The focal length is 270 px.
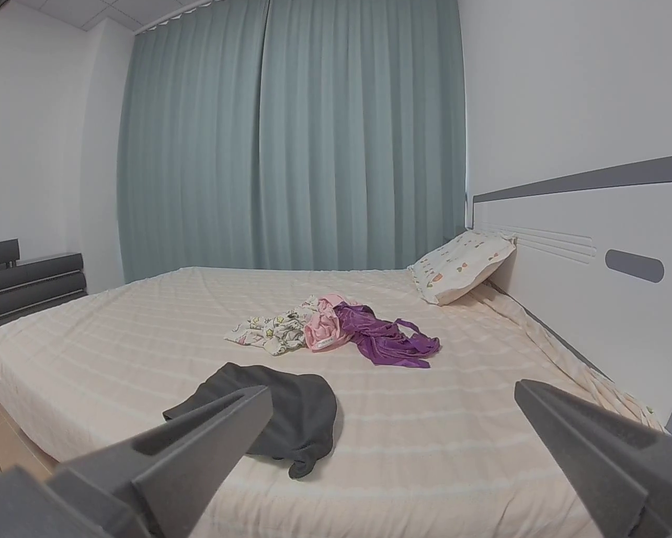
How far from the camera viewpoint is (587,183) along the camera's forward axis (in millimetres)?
444

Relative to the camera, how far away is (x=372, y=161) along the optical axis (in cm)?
186.3

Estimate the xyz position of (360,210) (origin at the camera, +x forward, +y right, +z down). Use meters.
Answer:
(1.954, 0.171, -0.428)

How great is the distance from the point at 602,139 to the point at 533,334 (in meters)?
0.55

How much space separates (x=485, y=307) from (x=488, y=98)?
3.643 feet

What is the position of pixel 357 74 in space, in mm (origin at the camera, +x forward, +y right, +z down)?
(1746, 112, -1450)

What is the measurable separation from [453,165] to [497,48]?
2.940 ft

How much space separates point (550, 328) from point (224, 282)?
1.53 metres

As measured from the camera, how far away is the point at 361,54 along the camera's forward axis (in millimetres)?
1705

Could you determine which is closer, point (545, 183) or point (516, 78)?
point (545, 183)

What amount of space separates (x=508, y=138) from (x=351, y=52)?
1495 millimetres

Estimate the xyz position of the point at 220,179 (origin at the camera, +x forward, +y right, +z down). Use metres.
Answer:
(2.157, -0.976, -0.721)

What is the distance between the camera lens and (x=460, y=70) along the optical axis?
1542mm

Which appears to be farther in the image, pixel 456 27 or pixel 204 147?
pixel 204 147

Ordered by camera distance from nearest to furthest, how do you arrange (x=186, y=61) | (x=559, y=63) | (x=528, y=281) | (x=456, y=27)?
(x=559, y=63), (x=528, y=281), (x=456, y=27), (x=186, y=61)

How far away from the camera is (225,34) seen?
189.5 cm

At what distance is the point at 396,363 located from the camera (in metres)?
0.62

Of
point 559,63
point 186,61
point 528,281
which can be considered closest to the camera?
point 559,63

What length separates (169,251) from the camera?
7.949 feet

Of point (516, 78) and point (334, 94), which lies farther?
point (334, 94)

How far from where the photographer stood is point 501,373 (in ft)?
1.71

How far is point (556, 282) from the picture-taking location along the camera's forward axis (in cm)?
59.2

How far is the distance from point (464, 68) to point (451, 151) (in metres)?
0.64
